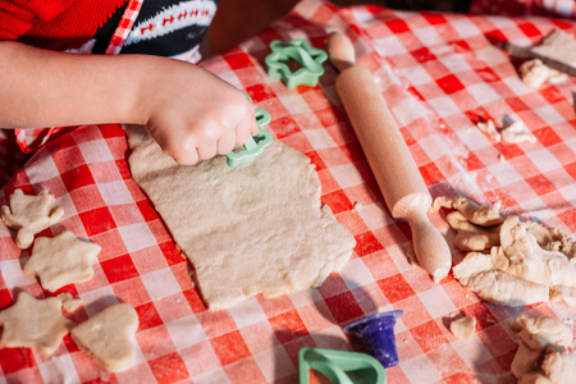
Work out how far the snowflake shaped dough near (x=62, y=260) is from the plastic cookie cutter near (x=297, y=55). [m]
0.378
Which has the larger depth value, the pile of dough pieces near (x=507, y=132) or the rolled out dough near (x=245, y=219)?
pile of dough pieces
From the camera, how far is the wooden rolling pin near (x=388, y=156)? [m]
0.849
Of the snowflake shaped dough near (x=62, y=260) and the plastic cookie cutter near (x=297, y=55), which one is farther from the camera?
plastic cookie cutter
Measure the pile of dough pieces near (x=507, y=132) to the rolled out dough near (x=245, y=219), straight line. [m]
0.335
